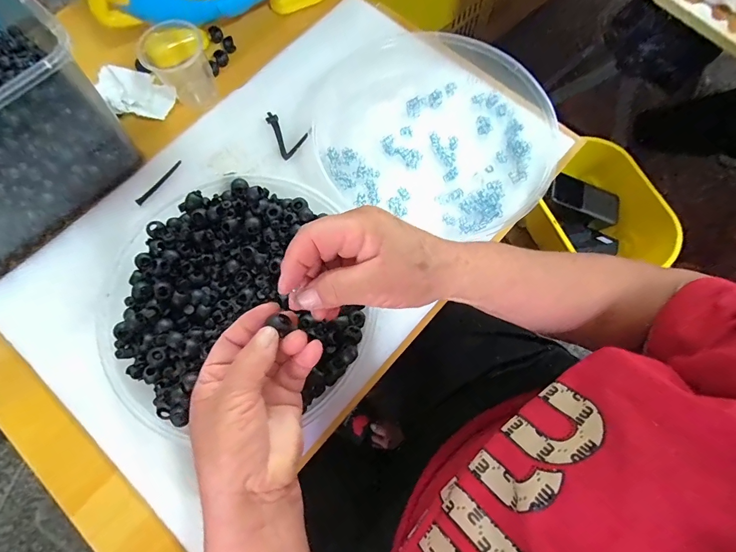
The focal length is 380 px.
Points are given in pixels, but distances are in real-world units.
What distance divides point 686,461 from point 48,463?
467 mm

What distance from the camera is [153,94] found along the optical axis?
0.451 m

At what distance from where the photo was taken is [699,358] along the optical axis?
22.0 centimetres

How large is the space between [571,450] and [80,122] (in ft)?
1.728

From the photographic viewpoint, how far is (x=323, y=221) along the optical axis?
0.222 metres

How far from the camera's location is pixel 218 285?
339mm

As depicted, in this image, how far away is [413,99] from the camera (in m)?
0.423

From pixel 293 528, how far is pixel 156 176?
359mm

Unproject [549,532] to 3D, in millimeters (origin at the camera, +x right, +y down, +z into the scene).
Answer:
(89, 125, 183)

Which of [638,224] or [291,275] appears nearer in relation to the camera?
[291,275]

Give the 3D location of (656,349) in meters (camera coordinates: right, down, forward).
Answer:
(0.216, 0.055, 0.281)

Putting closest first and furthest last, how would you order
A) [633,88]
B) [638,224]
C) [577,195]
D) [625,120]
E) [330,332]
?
[330,332] → [577,195] → [638,224] → [633,88] → [625,120]

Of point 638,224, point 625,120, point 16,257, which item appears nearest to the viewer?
point 16,257

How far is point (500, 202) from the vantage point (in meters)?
0.377

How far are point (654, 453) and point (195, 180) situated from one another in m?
0.425

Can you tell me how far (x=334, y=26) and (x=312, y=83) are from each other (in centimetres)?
10.4

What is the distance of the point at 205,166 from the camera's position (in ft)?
1.318

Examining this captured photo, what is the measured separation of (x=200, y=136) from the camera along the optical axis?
417 mm

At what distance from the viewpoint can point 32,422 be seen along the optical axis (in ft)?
1.148

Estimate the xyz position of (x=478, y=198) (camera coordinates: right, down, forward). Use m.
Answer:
(0.111, -0.078, 0.379)

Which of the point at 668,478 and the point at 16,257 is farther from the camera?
the point at 16,257

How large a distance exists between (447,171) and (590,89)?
3.074 ft

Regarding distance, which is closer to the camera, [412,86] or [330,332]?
[330,332]
